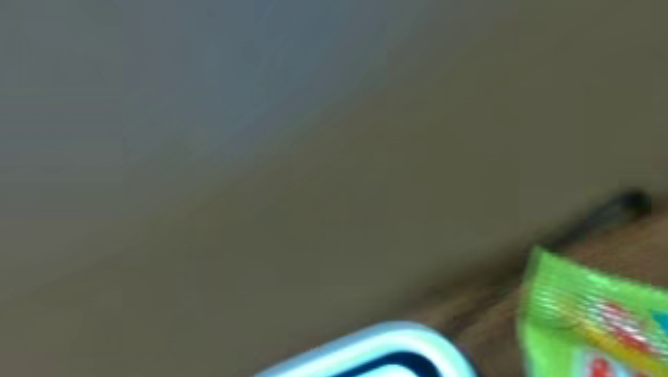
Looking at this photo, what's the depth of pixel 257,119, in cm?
23.2

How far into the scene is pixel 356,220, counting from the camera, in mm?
273

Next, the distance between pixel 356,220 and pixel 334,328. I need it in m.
0.077

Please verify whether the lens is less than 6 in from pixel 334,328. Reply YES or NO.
NO.

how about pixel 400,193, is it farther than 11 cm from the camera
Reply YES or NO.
YES.

